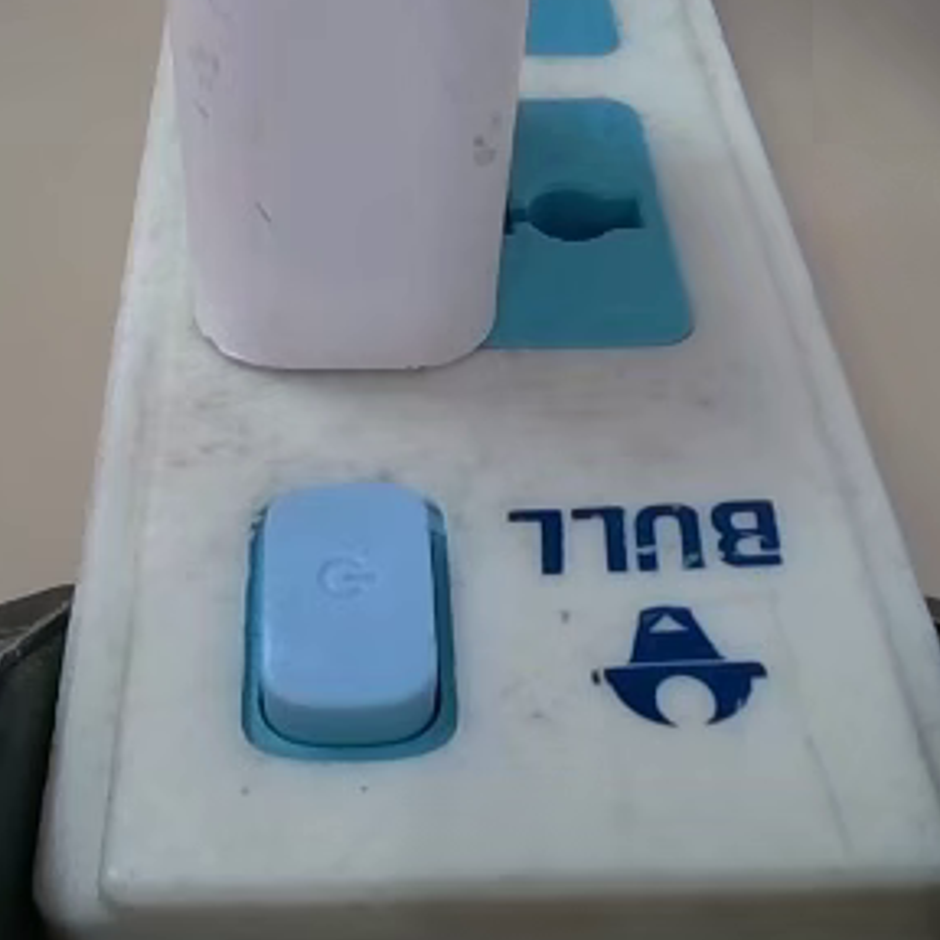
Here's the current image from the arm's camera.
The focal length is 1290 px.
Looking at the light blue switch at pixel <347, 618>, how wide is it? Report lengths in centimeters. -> 1.1
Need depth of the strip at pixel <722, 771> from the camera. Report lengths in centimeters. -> 7.4
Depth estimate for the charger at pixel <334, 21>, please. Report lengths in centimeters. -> 7.5
